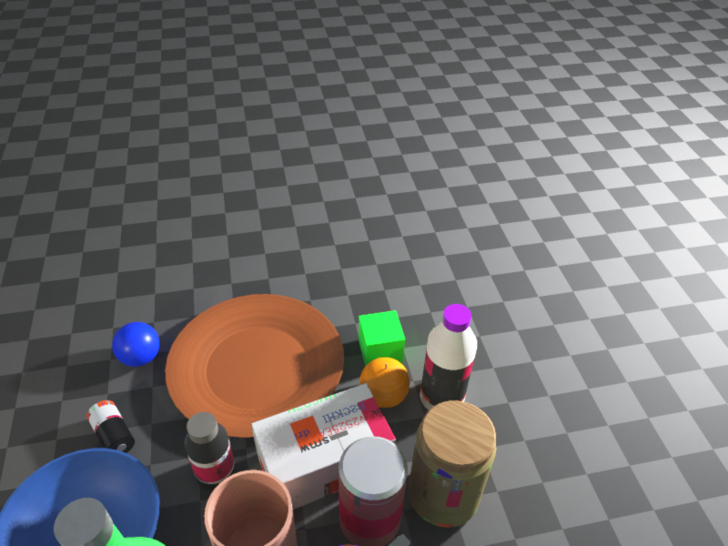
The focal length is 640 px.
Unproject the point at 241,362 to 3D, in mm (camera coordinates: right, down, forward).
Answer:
(-160, 117, 837)

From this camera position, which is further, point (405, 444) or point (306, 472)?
point (405, 444)

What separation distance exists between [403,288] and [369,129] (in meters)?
0.421

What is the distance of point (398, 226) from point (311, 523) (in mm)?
503

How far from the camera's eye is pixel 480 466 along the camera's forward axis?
0.609 metres

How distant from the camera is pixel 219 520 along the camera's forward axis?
0.634m

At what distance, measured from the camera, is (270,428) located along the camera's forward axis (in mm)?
698

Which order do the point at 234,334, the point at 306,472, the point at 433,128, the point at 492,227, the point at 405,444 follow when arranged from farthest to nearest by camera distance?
the point at 433,128 → the point at 492,227 → the point at 234,334 → the point at 405,444 → the point at 306,472

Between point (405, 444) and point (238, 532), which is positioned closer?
point (238, 532)

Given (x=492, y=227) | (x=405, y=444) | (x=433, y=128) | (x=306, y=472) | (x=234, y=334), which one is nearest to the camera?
(x=306, y=472)

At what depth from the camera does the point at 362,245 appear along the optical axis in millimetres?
1006

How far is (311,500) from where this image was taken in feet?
2.316

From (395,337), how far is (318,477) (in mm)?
211

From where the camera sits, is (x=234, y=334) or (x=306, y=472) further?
(x=234, y=334)

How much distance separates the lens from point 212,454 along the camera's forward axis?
2.195ft

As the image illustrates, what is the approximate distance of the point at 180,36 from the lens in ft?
4.906

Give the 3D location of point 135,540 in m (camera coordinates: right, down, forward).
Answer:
(-0.164, 0.192, 0.460)

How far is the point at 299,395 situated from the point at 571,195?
60.7cm

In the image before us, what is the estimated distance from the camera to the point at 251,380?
81.7cm

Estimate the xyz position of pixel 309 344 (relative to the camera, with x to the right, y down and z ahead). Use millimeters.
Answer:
(-72, 95, 856)

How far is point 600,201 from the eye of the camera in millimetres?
1095

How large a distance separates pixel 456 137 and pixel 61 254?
720 millimetres

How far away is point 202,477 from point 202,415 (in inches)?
3.12
